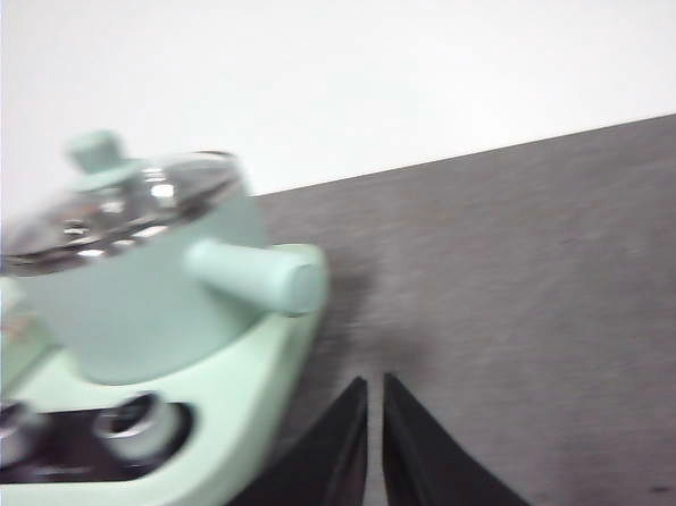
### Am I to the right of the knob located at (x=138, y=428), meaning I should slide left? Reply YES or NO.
YES

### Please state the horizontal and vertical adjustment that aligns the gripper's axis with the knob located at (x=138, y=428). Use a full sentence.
In the end effector's frame, pointing the fingers straight at the knob located at (x=138, y=428) calls for a shift of 11.2 centimeters left and 8.6 centimeters down.

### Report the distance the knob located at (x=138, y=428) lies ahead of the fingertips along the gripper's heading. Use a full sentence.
The along-axis distance from the fingertips to the knob located at (x=138, y=428) works out to 9.7 centimeters.

